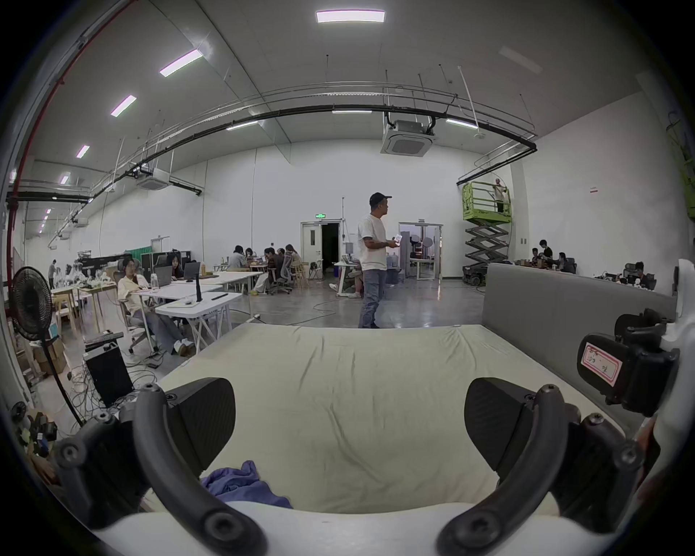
Question: So which is further, the point at (258, 235) or the point at (408, 448)?
Answer: The point at (258, 235)

Question: Please tell me the depth of the point at (253, 181) as seen from the camera.
Answer: 6.87m

Question: Give the 3D distance separating the point at (306, 335) and the point at (258, 235).
Answer: 6.87m

Question: what depth is the point at (321, 328) at
Answer: 1.50m

Question: Camera distance of the point at (455, 257)?
Answer: 7.12m

Question: How far from the point at (455, 257) is the point at (408, 448)?
Answer: 7.81m

